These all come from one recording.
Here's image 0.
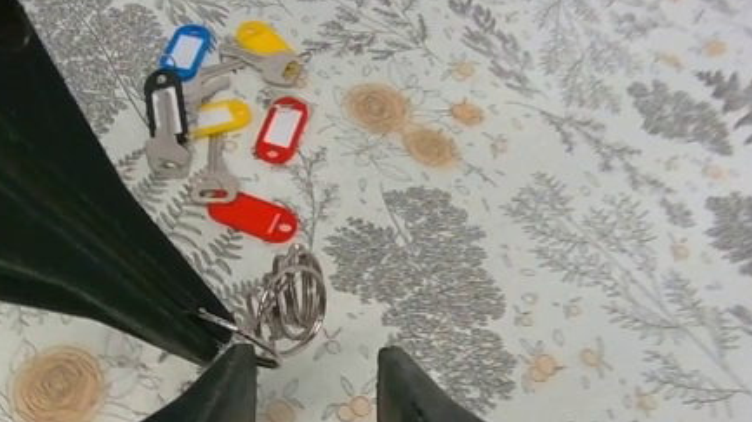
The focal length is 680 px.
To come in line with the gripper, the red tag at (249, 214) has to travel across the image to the right.
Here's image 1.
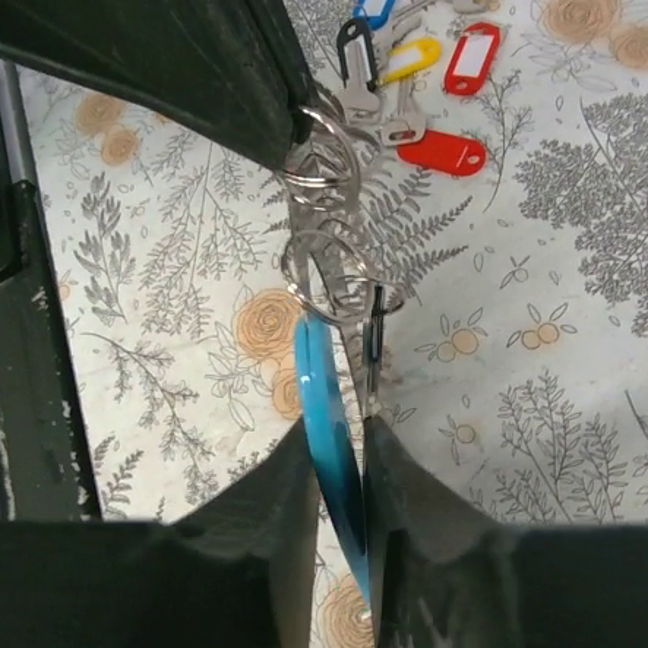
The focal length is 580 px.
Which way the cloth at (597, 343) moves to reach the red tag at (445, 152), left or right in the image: left.
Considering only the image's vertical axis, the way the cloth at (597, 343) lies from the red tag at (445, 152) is down.
